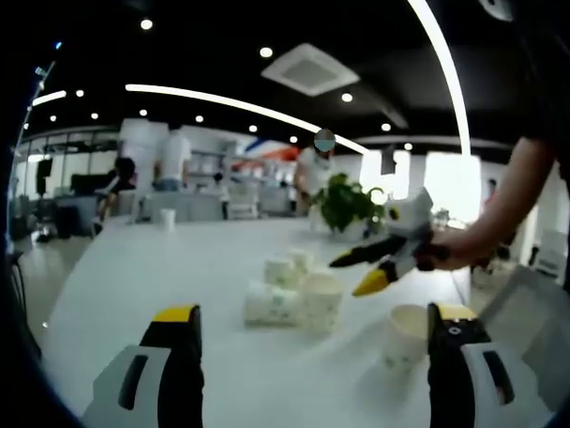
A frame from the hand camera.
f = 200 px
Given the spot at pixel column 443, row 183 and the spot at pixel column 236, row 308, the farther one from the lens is the spot at pixel column 443, row 183.
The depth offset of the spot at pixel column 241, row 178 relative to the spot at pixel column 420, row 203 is 527.8 centimetres.
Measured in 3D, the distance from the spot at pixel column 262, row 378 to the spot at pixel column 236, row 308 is 16.5 centimetres.
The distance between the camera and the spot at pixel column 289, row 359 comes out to 21.6 centimetres.
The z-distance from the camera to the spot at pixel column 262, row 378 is 17.7 centimetres.
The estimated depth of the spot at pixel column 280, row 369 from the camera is 19.6 centimetres.
